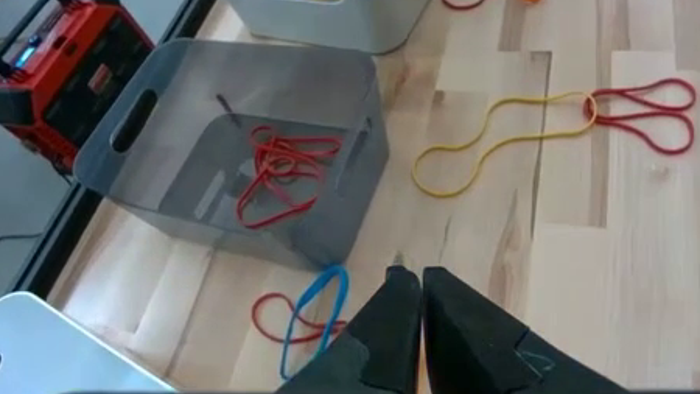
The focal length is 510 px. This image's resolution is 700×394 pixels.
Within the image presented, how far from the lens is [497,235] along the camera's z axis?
327 millimetres

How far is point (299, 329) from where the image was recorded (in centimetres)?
33.3

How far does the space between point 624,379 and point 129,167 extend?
0.366m

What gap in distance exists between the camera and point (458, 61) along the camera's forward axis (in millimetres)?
417

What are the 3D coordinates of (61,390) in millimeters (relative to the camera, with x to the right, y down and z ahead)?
(-195, 131, 348)

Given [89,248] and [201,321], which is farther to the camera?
[89,248]

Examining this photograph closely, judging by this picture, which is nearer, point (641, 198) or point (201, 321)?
point (641, 198)

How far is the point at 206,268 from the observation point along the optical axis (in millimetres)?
380

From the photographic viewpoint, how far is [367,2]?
1.295 ft

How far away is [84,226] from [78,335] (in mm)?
158

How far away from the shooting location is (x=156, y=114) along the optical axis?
41.4 centimetres

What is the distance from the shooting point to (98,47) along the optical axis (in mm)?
1620

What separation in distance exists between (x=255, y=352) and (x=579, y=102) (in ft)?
0.947

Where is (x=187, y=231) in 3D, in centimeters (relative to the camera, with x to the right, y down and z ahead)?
(-11.6, 2.5, 36.6)

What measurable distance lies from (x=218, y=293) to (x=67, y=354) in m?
0.102

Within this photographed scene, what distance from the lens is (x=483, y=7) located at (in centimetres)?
44.1

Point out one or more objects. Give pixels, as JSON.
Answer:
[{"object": "blue band", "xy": [319, 302]}]
